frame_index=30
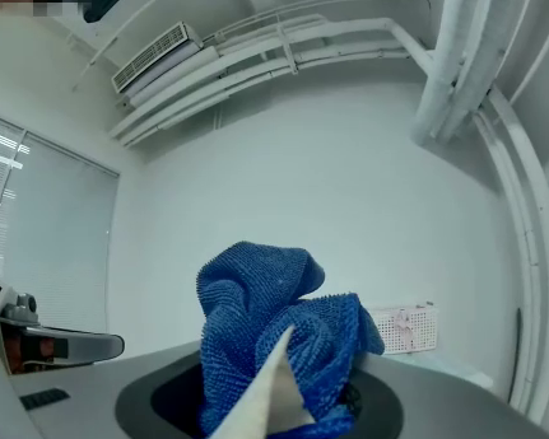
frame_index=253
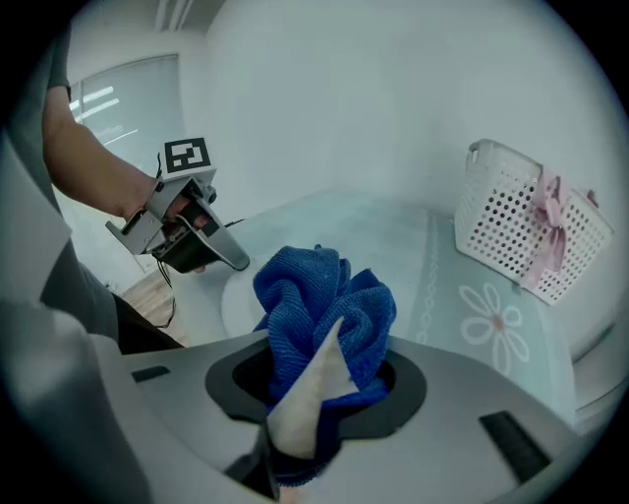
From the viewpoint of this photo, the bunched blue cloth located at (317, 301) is 0.1 meters away.
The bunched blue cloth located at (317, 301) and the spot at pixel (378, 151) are 0.5 meters apart.
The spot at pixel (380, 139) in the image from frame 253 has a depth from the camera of 0.4 meters.
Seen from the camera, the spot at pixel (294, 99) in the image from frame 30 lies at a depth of 1.6 meters.
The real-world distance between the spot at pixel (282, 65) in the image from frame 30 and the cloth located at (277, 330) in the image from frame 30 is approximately 1.8 meters.
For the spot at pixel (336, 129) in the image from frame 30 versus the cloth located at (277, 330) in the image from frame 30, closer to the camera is the cloth located at (277, 330) in the image from frame 30.
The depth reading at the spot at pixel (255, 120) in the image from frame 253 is 0.5 meters.
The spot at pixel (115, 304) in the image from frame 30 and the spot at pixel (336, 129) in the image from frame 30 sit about 2.5 meters from each other.
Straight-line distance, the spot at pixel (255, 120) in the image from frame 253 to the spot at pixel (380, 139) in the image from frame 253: 0.6 meters.
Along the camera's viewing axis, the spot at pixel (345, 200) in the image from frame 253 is 0.4 meters out.
